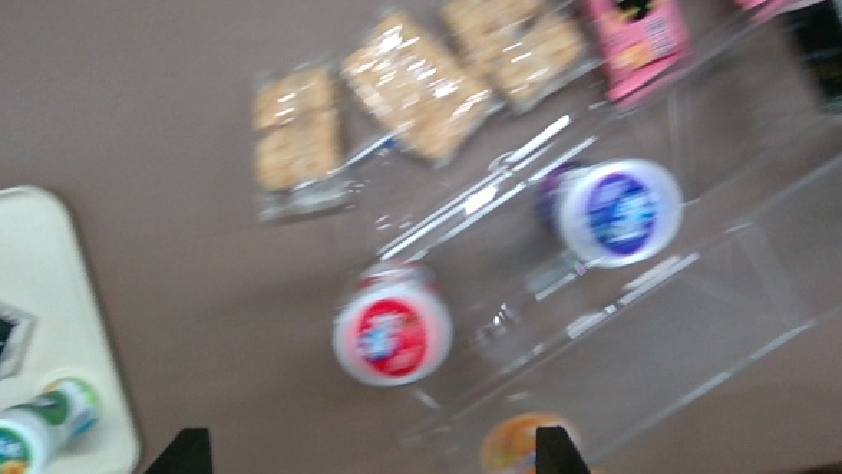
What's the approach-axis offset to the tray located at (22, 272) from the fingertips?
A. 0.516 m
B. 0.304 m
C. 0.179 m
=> B. 0.304 m
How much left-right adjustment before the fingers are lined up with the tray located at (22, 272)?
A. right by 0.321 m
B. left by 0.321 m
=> B. left by 0.321 m
